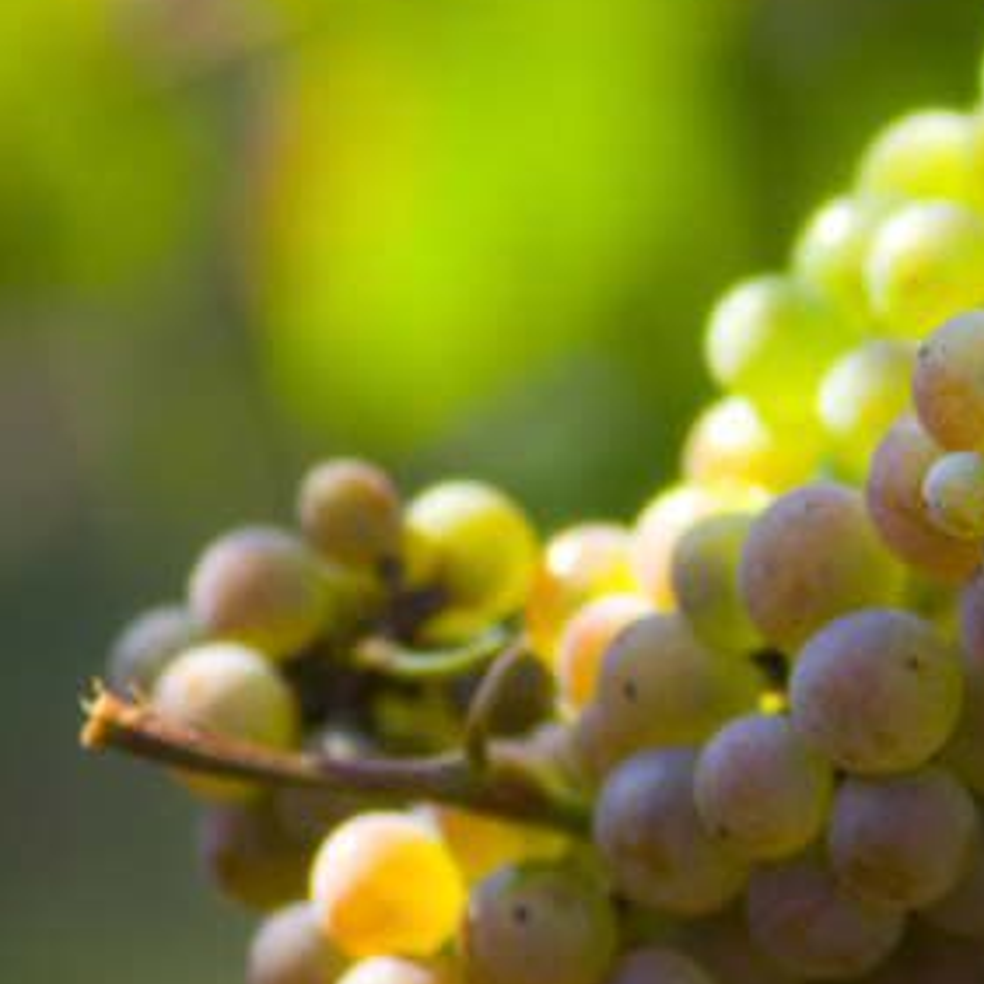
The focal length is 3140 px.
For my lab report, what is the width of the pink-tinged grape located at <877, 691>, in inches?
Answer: 0.5 in
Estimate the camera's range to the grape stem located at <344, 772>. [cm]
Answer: 24.9 cm
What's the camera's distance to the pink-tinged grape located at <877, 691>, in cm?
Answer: 23.6 cm
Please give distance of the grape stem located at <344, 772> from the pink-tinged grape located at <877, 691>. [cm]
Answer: 4.5 cm
